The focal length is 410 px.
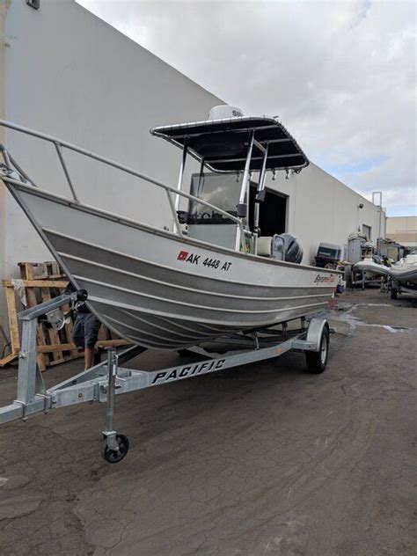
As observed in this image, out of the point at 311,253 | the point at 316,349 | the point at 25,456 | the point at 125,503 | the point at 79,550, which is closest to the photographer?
the point at 79,550

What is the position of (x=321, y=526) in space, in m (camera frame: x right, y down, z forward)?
(0.64, 1.40, 2.33)

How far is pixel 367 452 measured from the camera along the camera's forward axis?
3217mm

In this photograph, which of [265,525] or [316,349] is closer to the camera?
[265,525]

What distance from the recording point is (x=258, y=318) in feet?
13.9

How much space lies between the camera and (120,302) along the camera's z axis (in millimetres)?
3039

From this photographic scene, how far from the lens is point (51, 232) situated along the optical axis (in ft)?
8.66

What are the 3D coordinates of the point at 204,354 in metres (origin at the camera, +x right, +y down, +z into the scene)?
(-0.05, 0.90, 4.82)

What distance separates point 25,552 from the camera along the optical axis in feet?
6.92

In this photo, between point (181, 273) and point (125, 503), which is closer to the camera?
point (125, 503)

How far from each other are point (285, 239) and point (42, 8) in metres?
4.73

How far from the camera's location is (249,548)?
7.07 ft

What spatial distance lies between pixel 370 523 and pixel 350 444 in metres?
1.00

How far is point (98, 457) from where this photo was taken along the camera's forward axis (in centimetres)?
311

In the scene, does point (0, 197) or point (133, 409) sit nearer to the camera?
point (133, 409)

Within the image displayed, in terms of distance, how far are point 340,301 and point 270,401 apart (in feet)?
35.1

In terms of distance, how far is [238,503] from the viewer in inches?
101

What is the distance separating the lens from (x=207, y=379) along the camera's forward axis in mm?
5133

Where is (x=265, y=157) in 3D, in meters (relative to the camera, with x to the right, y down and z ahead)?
(0.64, -1.37, 4.68)

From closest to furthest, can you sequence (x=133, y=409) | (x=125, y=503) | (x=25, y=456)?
(x=125, y=503) < (x=25, y=456) < (x=133, y=409)

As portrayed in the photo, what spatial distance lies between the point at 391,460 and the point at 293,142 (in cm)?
333

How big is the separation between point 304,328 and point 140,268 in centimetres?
360

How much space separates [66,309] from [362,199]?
71.2 ft
